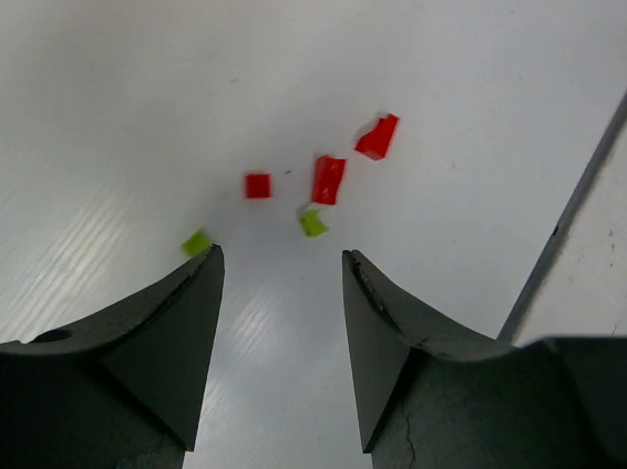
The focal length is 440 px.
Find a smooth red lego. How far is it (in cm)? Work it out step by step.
Pixel: (328, 167)
Edge pixels: (322, 203), (332, 156)
Size in the image = √((332 − 322)² + (203 − 156)²) = 48 px
Physical size ≈ 3.4 cm
Distance from the camera = focal length × physical size / size in the image = 440 × 3.4 / 48 = 31.2 cm
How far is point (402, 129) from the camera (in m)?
0.327
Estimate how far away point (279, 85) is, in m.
0.301
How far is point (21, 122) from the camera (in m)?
0.255
